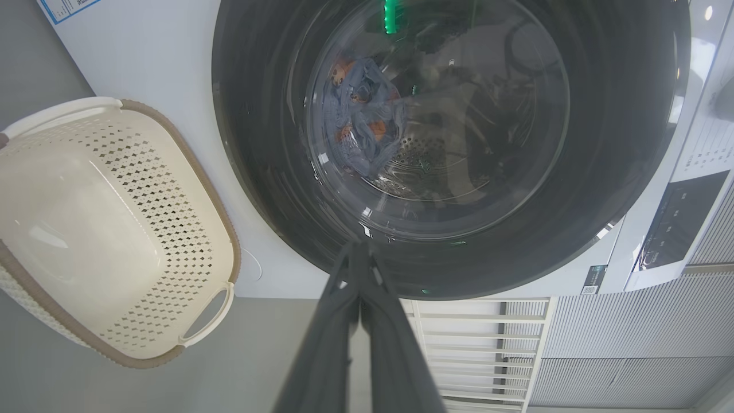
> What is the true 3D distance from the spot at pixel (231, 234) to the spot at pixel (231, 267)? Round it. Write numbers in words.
Five centimetres
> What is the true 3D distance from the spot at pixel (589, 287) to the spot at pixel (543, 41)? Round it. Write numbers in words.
Thirty-four centimetres
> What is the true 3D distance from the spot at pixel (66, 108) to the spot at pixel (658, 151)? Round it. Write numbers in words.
Fifty-six centimetres
